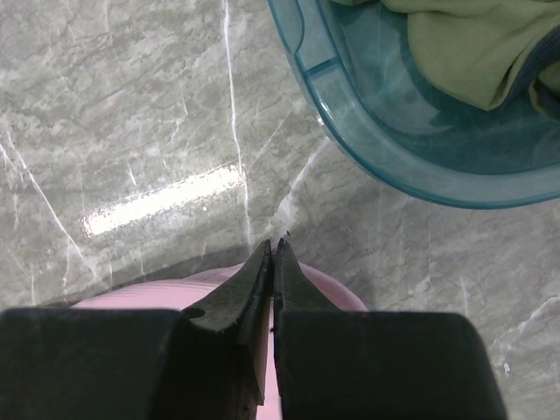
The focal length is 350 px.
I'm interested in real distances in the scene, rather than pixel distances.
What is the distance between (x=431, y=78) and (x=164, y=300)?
0.218 meters

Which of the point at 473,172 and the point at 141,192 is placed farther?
the point at 141,192

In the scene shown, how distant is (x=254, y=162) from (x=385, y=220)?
9.4 cm

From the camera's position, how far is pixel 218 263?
236 mm

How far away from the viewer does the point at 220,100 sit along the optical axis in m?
0.221

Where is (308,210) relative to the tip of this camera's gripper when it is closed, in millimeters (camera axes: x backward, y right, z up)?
(-78, 19, 17)

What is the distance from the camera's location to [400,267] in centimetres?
22.9

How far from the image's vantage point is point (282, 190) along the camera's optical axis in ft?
0.742

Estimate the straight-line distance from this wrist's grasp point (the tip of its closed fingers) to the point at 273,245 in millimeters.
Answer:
83

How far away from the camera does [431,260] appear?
0.226 m

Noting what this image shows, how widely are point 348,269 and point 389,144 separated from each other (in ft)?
0.377

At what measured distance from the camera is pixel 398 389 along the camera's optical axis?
0.029 meters

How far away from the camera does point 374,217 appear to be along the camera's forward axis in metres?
0.225

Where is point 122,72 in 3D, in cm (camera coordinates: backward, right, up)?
(-22.2, -10.8, 8.9)

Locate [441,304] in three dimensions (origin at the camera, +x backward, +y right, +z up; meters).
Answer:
(-0.230, 0.104, -0.065)

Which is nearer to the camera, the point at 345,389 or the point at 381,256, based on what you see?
the point at 345,389

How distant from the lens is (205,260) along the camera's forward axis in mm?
236

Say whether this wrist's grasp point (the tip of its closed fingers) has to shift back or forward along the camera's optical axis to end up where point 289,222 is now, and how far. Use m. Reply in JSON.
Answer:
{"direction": "forward", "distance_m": 0.080}

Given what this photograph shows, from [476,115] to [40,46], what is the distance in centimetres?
28.3

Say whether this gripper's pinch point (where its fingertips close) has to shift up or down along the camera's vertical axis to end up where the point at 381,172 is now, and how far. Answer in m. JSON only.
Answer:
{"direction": "up", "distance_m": 0.033}

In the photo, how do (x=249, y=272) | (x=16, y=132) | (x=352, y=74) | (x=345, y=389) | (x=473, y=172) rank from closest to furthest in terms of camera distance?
(x=345, y=389) < (x=249, y=272) < (x=473, y=172) < (x=352, y=74) < (x=16, y=132)

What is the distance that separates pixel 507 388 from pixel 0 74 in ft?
1.331

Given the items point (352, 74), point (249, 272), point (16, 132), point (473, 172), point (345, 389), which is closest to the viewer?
point (345, 389)

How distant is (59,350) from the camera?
32mm

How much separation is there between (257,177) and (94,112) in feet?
0.385

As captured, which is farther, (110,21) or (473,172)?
(110,21)

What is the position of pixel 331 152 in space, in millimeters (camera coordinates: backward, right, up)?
(-221, 28, 36)
